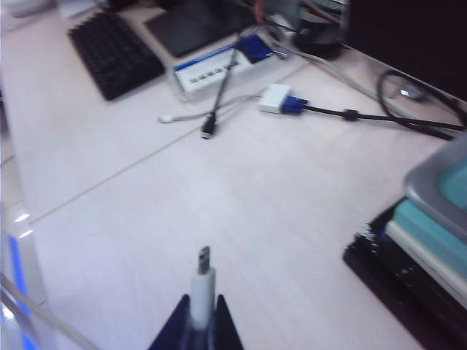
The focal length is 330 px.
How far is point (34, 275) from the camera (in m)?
0.45
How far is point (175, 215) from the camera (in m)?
0.47
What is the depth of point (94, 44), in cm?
77.8
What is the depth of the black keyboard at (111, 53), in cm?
72.2
